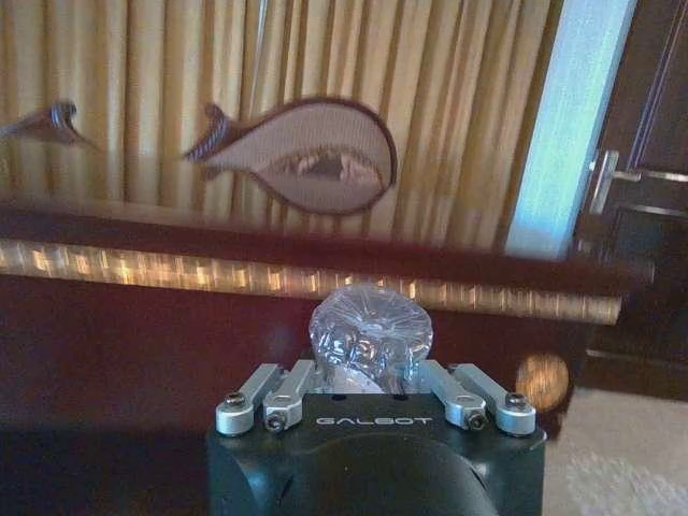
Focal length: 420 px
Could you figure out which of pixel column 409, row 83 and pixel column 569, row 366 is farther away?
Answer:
pixel column 409, row 83
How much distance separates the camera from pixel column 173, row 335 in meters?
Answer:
0.26 metres
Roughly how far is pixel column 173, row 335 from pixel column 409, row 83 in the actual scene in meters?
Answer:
2.36 metres
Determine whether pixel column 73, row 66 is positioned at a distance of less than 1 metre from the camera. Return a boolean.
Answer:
false
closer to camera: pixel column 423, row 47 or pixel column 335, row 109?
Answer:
pixel column 335, row 109
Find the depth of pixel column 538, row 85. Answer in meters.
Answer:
2.40 metres
